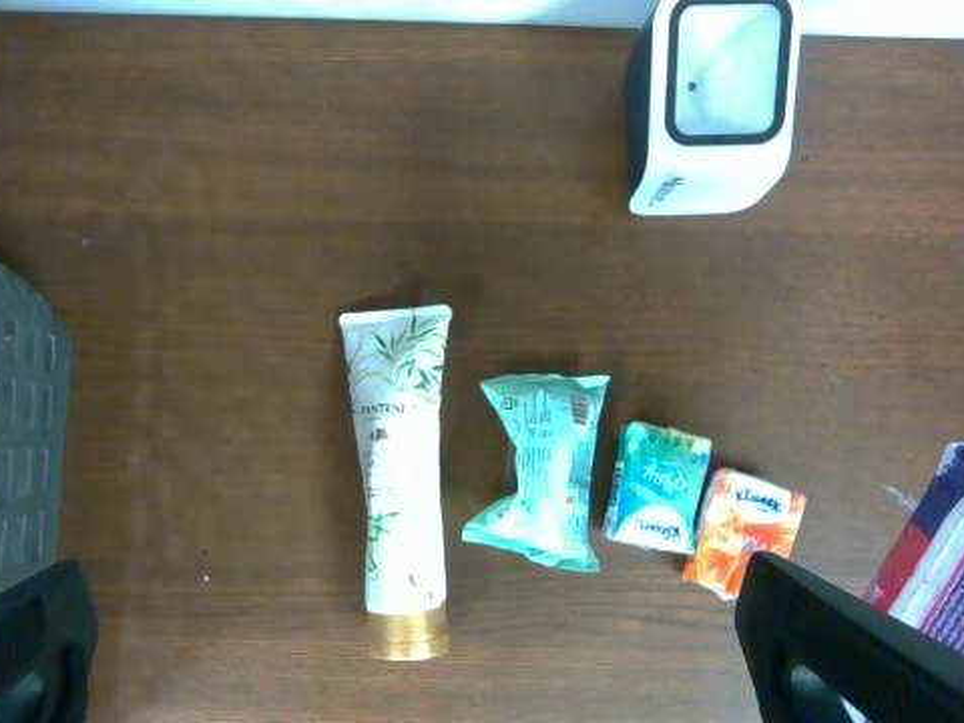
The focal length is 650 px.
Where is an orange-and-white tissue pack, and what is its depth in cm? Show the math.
Position in the image: (752, 511)
Endpoints: (723, 596), (762, 480)
Apparent size = √((762 - 723)² + (596 - 480)²) = 122 px
True size ≈ 7.7 cm
Distance from the camera = focal length × true size / apparent size = 650 × 7.7 / 122 = 41.0 cm
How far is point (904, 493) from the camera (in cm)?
43.7
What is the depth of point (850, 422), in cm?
44.2
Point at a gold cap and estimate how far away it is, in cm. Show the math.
Position in the image: (408, 635)
Endpoints: (371, 638), (447, 632)
Apparent size = √((447 - 371)² + (638 - 632)²) = 76 px
True size ≈ 4.5 cm
Distance from the camera = focal length × true size / apparent size = 650 × 4.5 / 76 = 38.5 cm
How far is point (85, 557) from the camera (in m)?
0.422
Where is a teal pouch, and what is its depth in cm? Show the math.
Position in the image: (533, 523)
Endpoints: (530, 558), (540, 376)
Apparent size = √((540 - 530)² + (558 - 376)²) = 182 px
True size ≈ 11.1 cm
Distance from the camera = focal length × true size / apparent size = 650 × 11.1 / 182 = 39.6 cm
